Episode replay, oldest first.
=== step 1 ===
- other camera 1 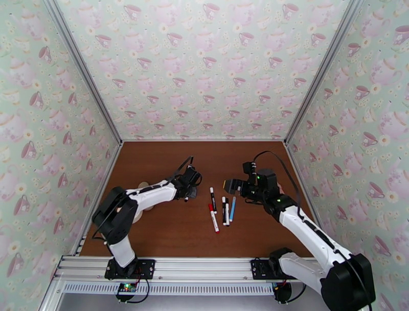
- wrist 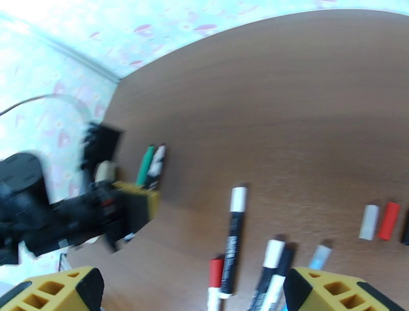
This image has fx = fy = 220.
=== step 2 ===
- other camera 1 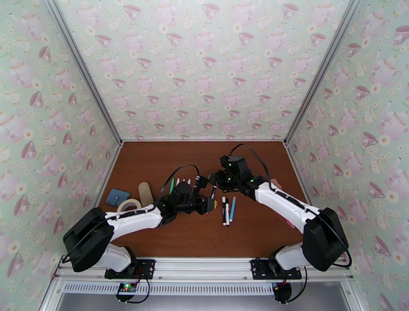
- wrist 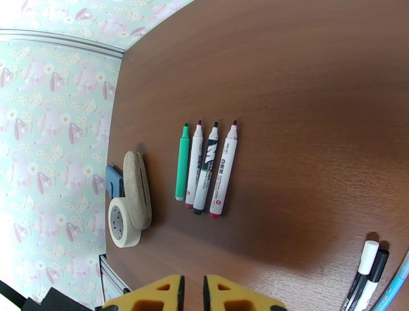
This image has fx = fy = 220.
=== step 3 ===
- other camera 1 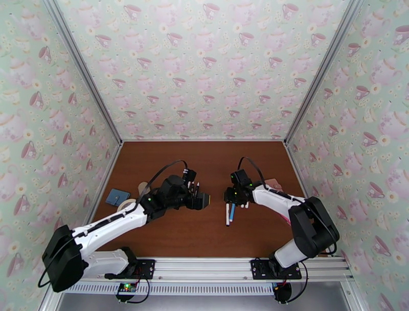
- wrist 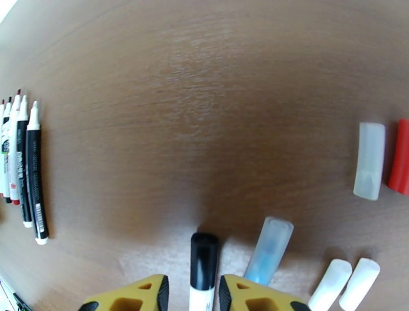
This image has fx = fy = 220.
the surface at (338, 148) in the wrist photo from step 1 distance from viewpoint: 21.6 centimetres
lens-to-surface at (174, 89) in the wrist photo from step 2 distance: 38.3 centimetres
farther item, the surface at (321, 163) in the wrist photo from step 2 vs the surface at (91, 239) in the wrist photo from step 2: The surface at (91, 239) in the wrist photo from step 2
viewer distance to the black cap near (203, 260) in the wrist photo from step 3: 10.8 centimetres
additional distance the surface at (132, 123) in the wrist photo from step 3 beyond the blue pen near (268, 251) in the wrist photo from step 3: 2.4 centimetres
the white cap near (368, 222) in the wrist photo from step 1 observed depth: 16.3 centimetres
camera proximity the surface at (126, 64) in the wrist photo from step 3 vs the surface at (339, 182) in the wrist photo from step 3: The surface at (339, 182) in the wrist photo from step 3
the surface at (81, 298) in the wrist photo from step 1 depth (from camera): 6.6 centimetres
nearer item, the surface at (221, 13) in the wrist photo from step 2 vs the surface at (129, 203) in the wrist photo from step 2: The surface at (221, 13) in the wrist photo from step 2
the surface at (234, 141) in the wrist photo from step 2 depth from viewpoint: 26.7 centimetres
